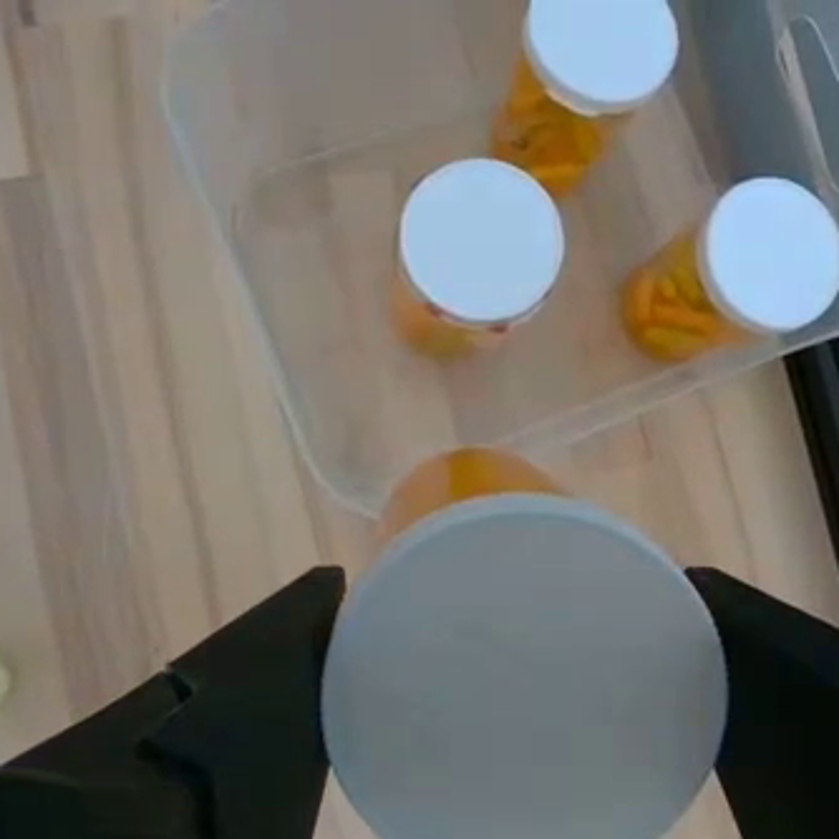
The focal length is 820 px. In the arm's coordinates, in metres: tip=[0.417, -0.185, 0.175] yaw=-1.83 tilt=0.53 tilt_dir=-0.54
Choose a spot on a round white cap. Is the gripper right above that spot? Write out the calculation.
Round white cap: pixel (527, 668)
Where the gripper would land: (530, 596)
Gap right in the image: about -0.006 m
Gap up in the image: about -0.008 m
Image right, in the arm's axes = (cos(yaw), sin(yaw)) = (cos(-1.83), sin(-1.83)) = (-0.256, -0.967)
Image up, in the arm's axes = (-sin(yaw), cos(yaw)) = (0.967, -0.256)
Move = gap right * image right + gap up * image up = -0.006 * (-0.256, -0.967) + (-0.008) * (0.967, -0.256) = (-0.006, 0.008) m
Goal = tip + move = (0.417, -0.185) + (-0.006, 0.008) = (0.411, -0.177) m
Distance to move = sqrt((-0.006)^2 + 0.008^2) = 0.010 m
Lined up (within 0.02 m)? 0.010 < 0.02, so yes
